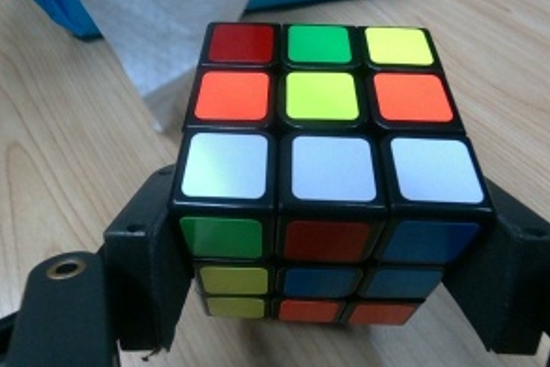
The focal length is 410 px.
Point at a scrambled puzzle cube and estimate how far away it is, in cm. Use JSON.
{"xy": [332, 203], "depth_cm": 6.5}
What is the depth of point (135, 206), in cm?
7.2
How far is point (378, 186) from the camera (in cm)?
6.7
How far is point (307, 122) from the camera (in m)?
0.07
